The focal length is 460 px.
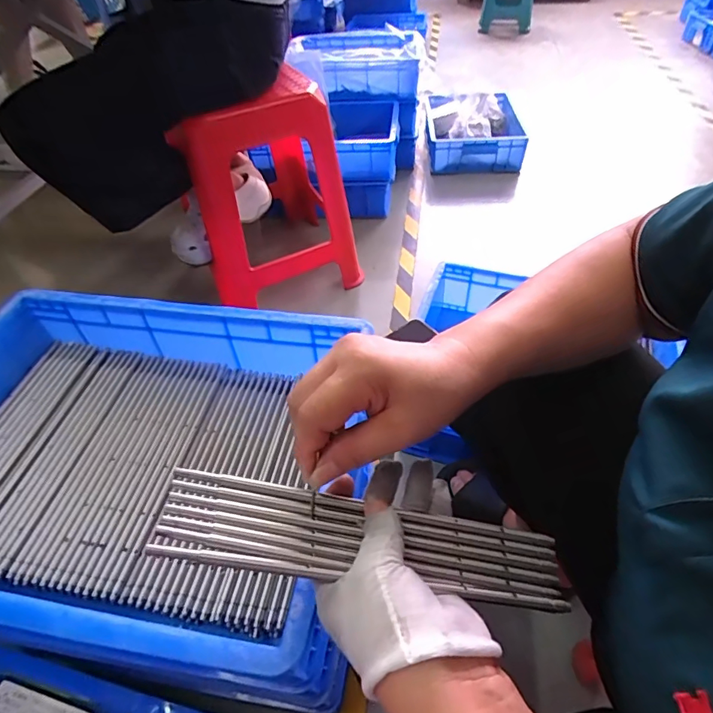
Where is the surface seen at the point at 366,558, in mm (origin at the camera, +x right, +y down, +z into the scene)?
(5, 110, 243)

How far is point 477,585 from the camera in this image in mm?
280

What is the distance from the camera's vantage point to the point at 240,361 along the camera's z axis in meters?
0.52

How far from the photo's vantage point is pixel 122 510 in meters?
0.41

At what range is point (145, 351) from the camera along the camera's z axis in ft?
1.75

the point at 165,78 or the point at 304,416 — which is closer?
the point at 304,416

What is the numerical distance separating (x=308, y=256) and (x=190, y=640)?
864mm

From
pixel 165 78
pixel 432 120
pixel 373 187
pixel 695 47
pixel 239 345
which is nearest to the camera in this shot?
pixel 239 345

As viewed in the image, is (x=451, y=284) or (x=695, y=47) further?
(x=695, y=47)

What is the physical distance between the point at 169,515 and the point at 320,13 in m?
2.74

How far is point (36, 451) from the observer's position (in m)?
0.45

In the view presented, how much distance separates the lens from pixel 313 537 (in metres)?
0.28

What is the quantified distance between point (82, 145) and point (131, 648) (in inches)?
32.87

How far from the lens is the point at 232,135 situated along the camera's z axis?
0.85 meters

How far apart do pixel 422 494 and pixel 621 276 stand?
8.58 inches

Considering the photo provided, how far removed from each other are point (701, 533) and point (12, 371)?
597 mm

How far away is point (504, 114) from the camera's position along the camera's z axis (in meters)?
1.58

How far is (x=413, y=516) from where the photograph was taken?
0.30 metres

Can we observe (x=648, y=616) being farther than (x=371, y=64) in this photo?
No

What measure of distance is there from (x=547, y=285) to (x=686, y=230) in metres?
0.09

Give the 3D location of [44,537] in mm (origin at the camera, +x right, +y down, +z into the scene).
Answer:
(-271, 158, 394)

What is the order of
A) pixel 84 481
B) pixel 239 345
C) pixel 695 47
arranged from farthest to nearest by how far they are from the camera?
1. pixel 695 47
2. pixel 239 345
3. pixel 84 481

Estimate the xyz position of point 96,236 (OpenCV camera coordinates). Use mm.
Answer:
(-694, -316, 1251)
